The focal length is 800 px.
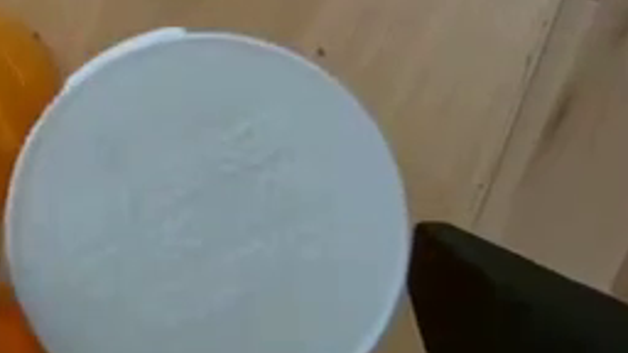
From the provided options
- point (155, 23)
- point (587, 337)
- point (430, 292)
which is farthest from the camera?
point (155, 23)

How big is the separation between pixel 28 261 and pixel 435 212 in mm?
88

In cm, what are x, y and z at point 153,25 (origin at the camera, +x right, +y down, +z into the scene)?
(-3.1, -2.9, 15.0)

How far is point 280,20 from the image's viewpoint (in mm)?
151

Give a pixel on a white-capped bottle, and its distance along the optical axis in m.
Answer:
(204, 263), 0.091 m

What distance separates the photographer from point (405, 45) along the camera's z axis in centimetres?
15.4

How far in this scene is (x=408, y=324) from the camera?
6.29 inches

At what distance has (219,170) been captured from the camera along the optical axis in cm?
9.1

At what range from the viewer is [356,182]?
94mm

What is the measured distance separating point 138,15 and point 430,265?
7.8cm

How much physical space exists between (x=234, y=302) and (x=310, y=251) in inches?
0.41

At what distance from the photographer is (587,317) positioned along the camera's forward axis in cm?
8.3

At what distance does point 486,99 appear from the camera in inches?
6.14

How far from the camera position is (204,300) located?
3.60 inches

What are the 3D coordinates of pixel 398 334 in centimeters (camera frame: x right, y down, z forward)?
(1.5, 3.0, 15.9)

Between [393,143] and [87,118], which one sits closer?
[87,118]

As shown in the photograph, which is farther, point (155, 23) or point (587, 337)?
point (155, 23)

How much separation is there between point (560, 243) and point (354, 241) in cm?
23.8
